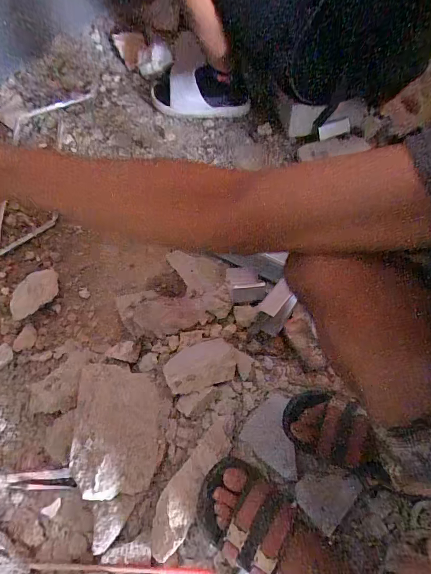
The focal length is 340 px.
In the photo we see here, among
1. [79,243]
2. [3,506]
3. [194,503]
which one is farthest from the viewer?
[79,243]

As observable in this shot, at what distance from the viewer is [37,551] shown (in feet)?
1.613

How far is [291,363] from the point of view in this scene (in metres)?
0.629

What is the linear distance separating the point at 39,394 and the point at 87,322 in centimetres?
15.8

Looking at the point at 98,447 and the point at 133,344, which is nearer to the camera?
the point at 98,447

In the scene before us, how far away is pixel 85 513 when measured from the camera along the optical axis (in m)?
0.520

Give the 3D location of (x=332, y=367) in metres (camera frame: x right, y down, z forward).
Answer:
(0.216, 0.149, 0.620)

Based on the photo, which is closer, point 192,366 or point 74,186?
point 192,366

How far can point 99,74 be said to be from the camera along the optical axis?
0.965 metres

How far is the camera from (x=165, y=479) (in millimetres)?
541

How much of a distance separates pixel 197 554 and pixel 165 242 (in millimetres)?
588

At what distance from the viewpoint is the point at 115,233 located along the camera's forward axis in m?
0.774

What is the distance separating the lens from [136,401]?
54.9cm

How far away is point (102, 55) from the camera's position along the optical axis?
1004 mm

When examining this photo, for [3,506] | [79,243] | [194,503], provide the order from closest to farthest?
[194,503] → [3,506] → [79,243]

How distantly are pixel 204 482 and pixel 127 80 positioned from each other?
40.41 inches

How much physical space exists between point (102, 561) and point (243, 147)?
3.030 ft

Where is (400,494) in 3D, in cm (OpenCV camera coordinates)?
(21.5, 24.2, 39.2)

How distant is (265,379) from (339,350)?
0.481ft

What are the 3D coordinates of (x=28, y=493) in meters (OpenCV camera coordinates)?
(-0.298, 0.330, 0.536)

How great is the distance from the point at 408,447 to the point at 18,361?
631 millimetres

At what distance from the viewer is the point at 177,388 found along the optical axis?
1.831 ft

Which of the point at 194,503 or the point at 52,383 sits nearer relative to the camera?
the point at 194,503
